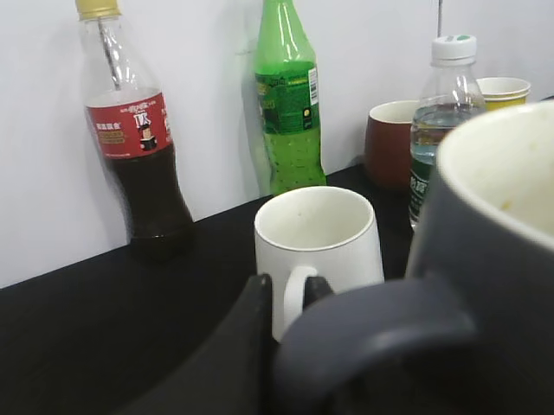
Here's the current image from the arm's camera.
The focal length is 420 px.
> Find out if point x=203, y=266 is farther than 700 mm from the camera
no
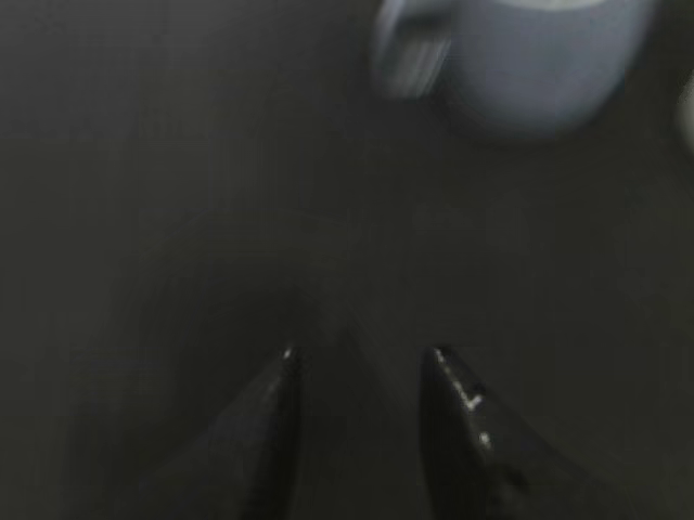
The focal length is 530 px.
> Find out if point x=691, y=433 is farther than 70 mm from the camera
yes
